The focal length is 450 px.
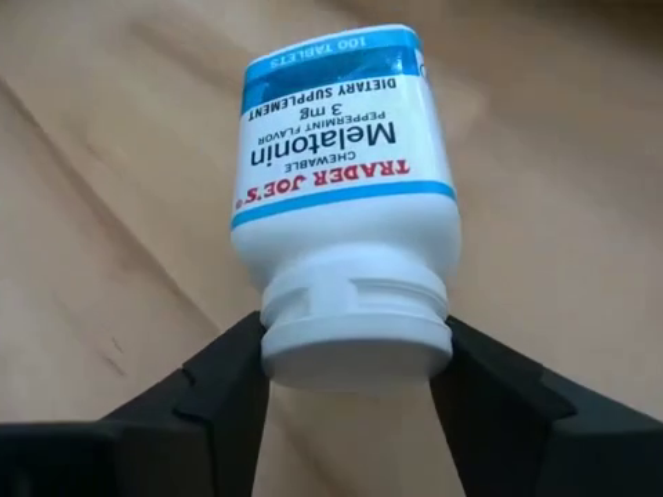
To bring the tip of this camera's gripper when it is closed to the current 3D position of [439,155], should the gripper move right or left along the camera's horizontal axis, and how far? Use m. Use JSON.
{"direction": "right", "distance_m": 0.018}

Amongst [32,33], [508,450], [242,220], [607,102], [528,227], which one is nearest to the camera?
[508,450]

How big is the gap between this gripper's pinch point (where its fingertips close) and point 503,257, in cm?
6.2

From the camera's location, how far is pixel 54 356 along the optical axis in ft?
0.469

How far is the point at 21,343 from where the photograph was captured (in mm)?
147

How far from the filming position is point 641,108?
166mm

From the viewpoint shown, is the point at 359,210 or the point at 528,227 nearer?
the point at 359,210

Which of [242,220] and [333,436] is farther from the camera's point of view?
[333,436]

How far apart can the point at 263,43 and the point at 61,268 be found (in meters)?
0.134

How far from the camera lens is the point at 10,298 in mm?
156

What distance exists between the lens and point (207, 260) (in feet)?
0.509

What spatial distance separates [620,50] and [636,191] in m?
0.069

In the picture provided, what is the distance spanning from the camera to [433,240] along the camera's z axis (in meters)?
0.091

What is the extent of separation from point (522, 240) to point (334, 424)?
3.23 inches

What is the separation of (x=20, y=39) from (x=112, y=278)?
6.99 inches

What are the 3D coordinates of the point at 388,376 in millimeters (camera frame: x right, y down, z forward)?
(12, 27, 96)

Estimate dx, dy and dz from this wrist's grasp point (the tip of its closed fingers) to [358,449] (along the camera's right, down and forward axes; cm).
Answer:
(0.2, 3.5, 1.1)

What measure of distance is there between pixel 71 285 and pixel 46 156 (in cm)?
7.1

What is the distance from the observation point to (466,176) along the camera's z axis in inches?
6.32

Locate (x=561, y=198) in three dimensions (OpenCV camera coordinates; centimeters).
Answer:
(7.6, -1.7, 15.2)

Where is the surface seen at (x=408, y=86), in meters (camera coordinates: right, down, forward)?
(0.017, -0.036, 0.101)

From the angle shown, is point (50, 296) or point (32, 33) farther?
point (32, 33)

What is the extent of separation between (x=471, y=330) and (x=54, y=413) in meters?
0.127

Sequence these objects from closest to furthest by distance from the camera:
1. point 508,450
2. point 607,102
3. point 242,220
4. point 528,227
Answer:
point 508,450 → point 242,220 → point 528,227 → point 607,102

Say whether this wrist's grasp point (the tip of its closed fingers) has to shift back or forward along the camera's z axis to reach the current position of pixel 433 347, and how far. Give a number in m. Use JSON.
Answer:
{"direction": "back", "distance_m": 0.026}

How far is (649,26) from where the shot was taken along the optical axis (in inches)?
7.27

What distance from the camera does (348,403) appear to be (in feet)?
0.415
